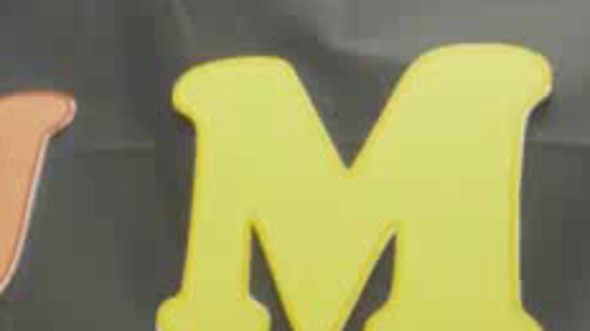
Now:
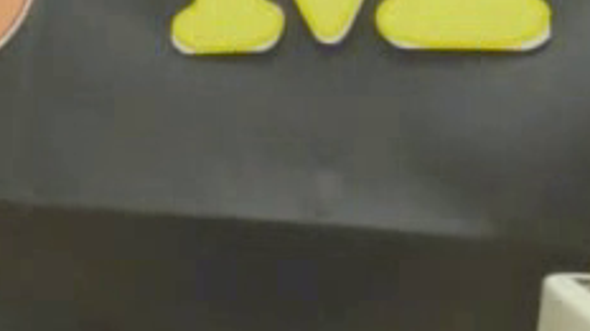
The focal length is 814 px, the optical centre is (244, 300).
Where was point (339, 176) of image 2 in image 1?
out of view
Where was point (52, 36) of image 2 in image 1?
[38, 302]
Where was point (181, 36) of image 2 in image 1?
[166, 327]
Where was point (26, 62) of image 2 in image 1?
[11, 326]
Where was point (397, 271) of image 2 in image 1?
out of view
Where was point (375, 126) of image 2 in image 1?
out of view
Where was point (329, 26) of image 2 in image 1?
out of view
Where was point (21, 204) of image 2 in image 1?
out of view
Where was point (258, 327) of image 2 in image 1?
out of view
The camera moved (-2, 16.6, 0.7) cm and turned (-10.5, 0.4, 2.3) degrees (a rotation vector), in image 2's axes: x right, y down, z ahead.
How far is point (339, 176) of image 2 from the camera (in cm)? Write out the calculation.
Same point in image 1: out of view, so can't triangulate
Depth by eye ≈ 65.7 cm
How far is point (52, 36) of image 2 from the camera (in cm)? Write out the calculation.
Same point in image 1: (38, 302)
Lens distortion: too large to triangulate
Depth by eye ≈ 76.1 cm
